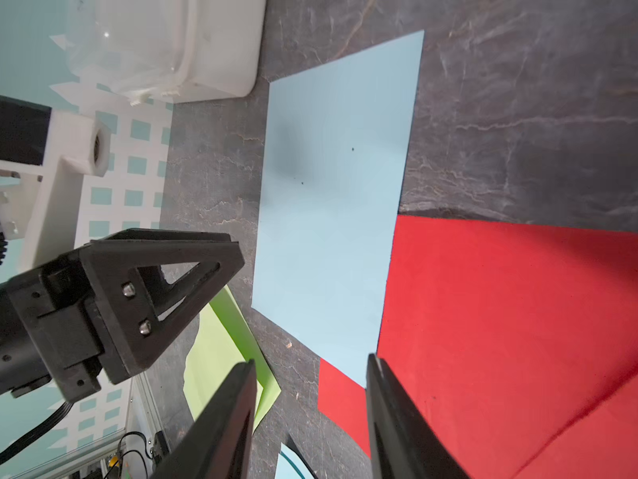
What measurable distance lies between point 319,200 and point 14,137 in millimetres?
181

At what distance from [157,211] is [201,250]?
1.531ft

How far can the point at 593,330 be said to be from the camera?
0.374ft

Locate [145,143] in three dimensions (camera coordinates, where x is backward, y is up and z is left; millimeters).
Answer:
(-476, 165, 323)

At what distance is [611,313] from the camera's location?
0.364 feet

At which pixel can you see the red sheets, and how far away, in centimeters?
(530, 331), 12.8 centimeters

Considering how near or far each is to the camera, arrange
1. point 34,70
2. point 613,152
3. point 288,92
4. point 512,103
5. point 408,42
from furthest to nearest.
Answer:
1. point 34,70
2. point 288,92
3. point 408,42
4. point 512,103
5. point 613,152

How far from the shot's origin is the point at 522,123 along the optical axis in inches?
5.03

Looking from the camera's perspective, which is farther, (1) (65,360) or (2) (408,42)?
(2) (408,42)

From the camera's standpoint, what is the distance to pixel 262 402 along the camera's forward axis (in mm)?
270

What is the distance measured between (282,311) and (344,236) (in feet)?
0.318

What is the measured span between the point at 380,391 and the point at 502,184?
109mm

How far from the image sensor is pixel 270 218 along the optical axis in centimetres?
25.7

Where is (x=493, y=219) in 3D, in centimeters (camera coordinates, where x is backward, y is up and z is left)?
(-13.6, 1.0, -8.6)

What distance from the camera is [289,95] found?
0.773ft

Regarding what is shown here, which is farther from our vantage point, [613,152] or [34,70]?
[34,70]

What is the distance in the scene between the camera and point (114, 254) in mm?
131

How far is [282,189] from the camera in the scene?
24.5 cm
